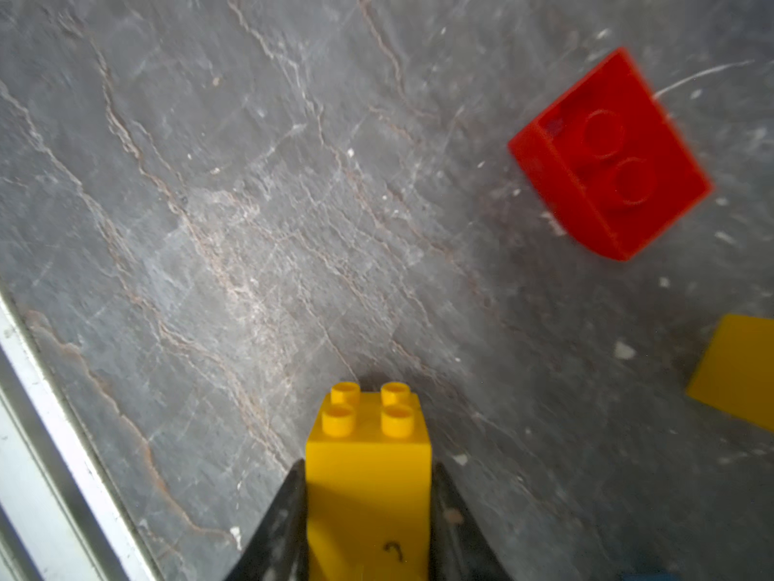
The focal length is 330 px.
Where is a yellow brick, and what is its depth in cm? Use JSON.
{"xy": [369, 498], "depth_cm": 7.5}
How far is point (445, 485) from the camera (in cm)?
7.7
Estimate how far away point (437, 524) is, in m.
0.072
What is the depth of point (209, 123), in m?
0.115
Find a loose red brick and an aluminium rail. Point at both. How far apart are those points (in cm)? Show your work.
Loose red brick: pixel (609, 155), depth ≈ 9.5 cm
Aluminium rail: pixel (2, 402), depth ≈ 12.2 cm
Offset in the image plane ≈ 22.3 cm
Depth offset = 12.2 - 9.5 = 2.7 cm
Straight-line distance = √(offset in the image plane² + depth offset²) = √(22.3² + 2.7²) = 22.5 cm
